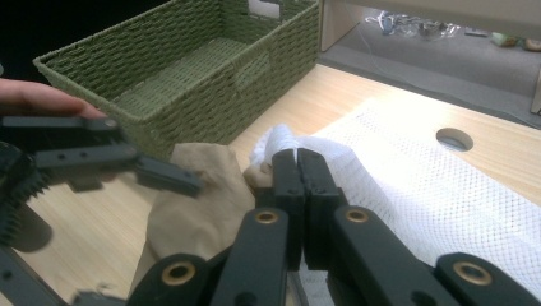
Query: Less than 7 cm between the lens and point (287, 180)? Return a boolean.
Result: False
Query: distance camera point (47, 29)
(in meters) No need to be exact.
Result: Somewhere near 0.56 m.
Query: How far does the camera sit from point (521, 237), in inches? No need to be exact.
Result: Somewhere near 12 in.
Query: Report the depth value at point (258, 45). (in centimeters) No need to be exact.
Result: 39 cm, roughly.
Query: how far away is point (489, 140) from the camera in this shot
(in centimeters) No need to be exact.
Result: Roughly 40 cm from the viewpoint.
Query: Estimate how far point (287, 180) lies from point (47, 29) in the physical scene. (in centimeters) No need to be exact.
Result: Roughly 71 cm in a straight line.
